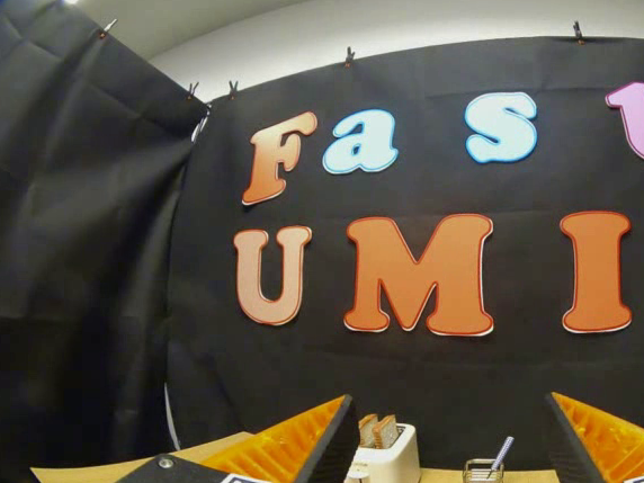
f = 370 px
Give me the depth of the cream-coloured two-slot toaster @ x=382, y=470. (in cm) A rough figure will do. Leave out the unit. 48
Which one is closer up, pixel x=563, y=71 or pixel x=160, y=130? pixel x=563, y=71
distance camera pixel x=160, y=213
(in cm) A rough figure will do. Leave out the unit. 137
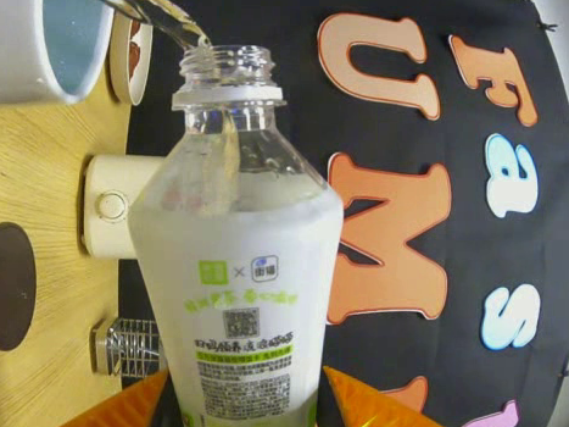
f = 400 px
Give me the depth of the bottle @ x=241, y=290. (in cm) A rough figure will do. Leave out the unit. 9
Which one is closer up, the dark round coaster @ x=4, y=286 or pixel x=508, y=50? dark round coaster @ x=4, y=286
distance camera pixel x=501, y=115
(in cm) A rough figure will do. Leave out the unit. 96
